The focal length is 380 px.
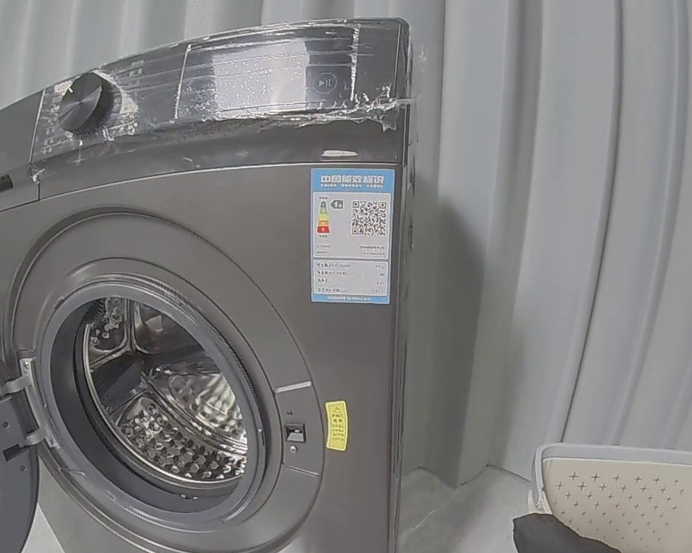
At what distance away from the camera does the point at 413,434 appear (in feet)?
3.053

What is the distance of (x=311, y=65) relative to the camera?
11.97 inches

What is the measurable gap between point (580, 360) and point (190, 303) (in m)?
0.858

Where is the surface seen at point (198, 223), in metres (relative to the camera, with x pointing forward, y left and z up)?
(0.344, 0.130, 0.050)

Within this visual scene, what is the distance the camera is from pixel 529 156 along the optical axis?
0.825 meters

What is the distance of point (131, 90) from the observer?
0.335m

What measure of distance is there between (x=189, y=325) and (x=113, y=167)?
16.7 cm

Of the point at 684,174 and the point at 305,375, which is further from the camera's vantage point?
the point at 684,174

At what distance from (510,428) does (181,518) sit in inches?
32.68

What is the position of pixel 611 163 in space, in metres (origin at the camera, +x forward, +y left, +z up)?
(0.743, -0.569, 0.286)

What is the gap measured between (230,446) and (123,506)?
214 millimetres

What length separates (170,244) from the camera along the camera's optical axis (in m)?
0.360

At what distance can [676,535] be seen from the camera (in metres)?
0.421

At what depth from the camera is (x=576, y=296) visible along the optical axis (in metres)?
0.776

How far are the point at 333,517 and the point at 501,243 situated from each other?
25.88 inches

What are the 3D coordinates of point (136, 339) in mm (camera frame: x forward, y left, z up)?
(745, 430, -108)

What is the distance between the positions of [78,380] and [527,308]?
90.6cm

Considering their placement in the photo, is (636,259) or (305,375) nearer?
(305,375)

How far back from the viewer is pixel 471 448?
34.32 inches

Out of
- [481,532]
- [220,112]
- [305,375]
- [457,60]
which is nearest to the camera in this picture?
[220,112]

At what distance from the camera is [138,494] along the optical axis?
44.8cm

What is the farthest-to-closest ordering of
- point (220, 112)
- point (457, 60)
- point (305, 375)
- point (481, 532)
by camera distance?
point (457, 60) > point (481, 532) > point (305, 375) > point (220, 112)

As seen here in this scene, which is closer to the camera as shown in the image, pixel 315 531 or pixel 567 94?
pixel 315 531
